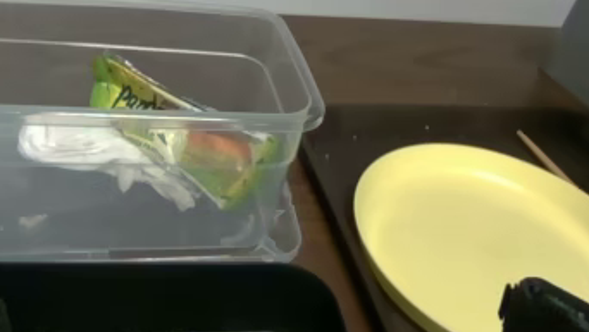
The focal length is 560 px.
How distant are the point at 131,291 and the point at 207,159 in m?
0.072

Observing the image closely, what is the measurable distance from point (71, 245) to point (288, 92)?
0.142 m

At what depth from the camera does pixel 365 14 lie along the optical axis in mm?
655

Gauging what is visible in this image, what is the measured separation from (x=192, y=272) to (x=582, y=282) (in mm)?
242

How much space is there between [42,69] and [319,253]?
20.9 centimetres

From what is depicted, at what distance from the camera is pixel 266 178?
11.72 inches

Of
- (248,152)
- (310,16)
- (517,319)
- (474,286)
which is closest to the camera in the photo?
(517,319)

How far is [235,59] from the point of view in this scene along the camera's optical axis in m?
0.363

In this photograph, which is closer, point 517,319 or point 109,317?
point 517,319

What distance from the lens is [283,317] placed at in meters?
0.281

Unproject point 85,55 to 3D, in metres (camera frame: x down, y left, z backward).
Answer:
(-0.070, 0.134, -0.344)

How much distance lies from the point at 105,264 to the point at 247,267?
0.064 metres

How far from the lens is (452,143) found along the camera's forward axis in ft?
1.523

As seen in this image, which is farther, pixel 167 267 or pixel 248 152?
pixel 248 152

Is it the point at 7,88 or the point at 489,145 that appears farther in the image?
the point at 489,145

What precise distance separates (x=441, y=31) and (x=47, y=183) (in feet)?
1.725

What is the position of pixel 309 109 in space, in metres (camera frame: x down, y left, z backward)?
(-0.028, -0.007, -0.275)

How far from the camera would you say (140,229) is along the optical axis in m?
0.298

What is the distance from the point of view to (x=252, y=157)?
28.5 centimetres

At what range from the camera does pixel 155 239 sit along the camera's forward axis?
1.000 feet

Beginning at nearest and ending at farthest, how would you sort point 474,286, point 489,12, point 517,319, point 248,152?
point 517,319 → point 248,152 → point 474,286 → point 489,12

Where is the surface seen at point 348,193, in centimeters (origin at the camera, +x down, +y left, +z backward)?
(1.8, -3.6, -38.8)

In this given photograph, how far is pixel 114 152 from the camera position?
260 mm
